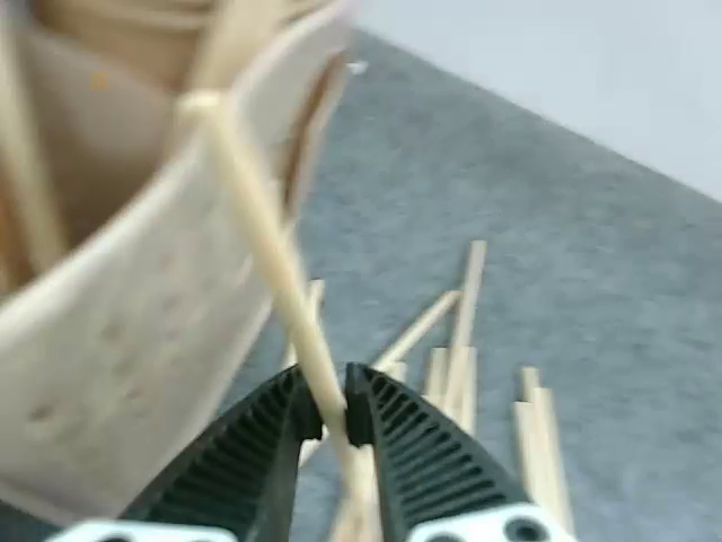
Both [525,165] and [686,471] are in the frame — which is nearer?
[686,471]

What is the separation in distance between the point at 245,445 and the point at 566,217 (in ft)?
0.979

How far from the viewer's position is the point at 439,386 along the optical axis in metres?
0.258

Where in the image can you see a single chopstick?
(264, 244)

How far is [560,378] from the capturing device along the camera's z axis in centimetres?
26.7

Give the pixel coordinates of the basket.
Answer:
(123,315)

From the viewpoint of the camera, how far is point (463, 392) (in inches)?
10.14

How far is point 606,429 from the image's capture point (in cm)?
25.6

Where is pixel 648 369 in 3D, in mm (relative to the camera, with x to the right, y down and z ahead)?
(151, 54, 282)

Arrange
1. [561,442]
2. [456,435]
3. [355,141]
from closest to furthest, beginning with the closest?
[456,435], [561,442], [355,141]

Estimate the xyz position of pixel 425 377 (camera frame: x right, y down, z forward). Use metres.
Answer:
(0.025, 0.053, 0.254)

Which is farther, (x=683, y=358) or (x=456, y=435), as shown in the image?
(x=683, y=358)

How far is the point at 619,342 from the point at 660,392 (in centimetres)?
3.2

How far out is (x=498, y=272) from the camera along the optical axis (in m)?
0.301

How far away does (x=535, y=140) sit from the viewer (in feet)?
1.277

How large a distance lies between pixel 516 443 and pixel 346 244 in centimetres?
13.6

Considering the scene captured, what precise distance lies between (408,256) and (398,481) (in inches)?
8.33

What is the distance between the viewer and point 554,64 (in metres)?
0.383

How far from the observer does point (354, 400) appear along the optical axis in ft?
0.384
